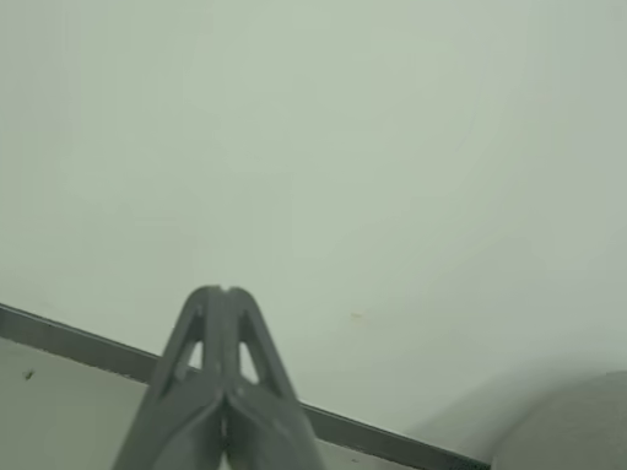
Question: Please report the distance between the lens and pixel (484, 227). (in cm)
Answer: The depth is 68.6cm.

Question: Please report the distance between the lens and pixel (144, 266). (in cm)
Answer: The depth is 67.9cm.

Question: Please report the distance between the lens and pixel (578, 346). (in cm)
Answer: The depth is 78.4cm.

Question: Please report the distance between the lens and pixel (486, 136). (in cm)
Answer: The depth is 63.3cm.

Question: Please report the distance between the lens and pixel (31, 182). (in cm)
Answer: The depth is 61.4cm.

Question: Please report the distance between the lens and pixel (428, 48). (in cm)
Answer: The depth is 58.4cm.

